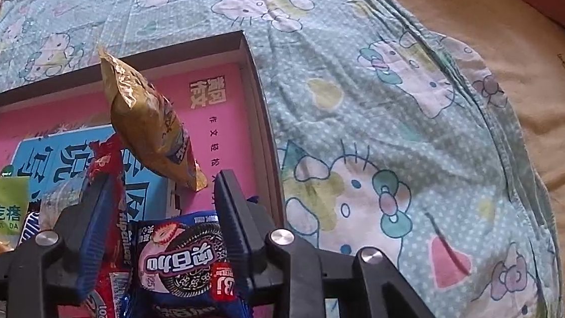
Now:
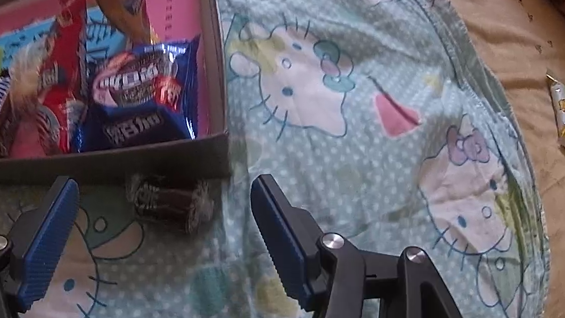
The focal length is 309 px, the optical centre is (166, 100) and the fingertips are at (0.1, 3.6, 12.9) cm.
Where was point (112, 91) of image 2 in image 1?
[162, 275]
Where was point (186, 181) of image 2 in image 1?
out of view
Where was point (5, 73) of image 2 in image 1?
[34, 208]
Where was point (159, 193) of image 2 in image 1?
out of view
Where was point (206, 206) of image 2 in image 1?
out of view
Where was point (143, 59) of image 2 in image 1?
[194, 235]
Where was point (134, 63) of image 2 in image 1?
[184, 239]
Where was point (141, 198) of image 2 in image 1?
out of view
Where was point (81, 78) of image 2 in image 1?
[124, 248]
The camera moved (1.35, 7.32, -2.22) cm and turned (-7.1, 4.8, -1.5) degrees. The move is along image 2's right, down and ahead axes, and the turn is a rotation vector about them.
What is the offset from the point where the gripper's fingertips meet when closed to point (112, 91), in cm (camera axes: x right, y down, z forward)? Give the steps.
In image 1: (162, 275)
Lens distortion: too large to triangulate
Estimated depth ≈ 16.5 cm
Right of the camera = (x - centre x) * depth / focal length = (112 - 166) * 16.5 / 309 = -2.9 cm
Down from the camera = (y - centre y) * depth / focal length = (91 - 100) * 16.5 / 309 = -0.5 cm
From the fingertips = (right, down, depth) - fingertips = (-2.9, -0.5, 16.5) - (0.1, 3.6, 12.9) = (-3.0, -4.1, 3.6) cm
Would closing now pinch that exact spot? no
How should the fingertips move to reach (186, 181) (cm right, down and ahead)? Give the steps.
In image 1: out of view, so can't triangulate
Estimated depth ≈ 13.9 cm
Right of the camera ≈ 0.9 cm
Down from the camera ≈ 3.8 cm
From the fingertips = (right, down, depth) - fingertips = (0.9, 3.8, 13.9) - (0.1, 3.6, 12.9) = (0.8, 0.2, 1.0) cm
Would closing now pinch that exact spot? maybe
